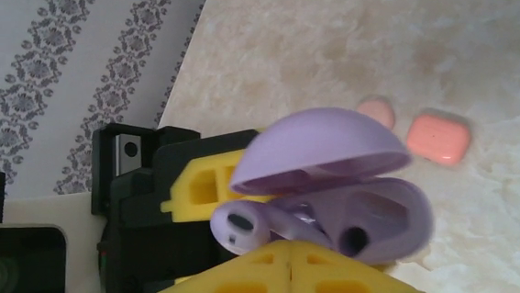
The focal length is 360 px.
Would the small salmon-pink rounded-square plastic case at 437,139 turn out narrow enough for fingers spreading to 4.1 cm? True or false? False
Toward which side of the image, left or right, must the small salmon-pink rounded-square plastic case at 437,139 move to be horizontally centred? Left
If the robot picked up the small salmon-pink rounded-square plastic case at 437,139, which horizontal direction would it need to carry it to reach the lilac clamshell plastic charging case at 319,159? Left
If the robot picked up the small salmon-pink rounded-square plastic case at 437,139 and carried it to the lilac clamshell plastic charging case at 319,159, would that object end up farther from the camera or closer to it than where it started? Closer
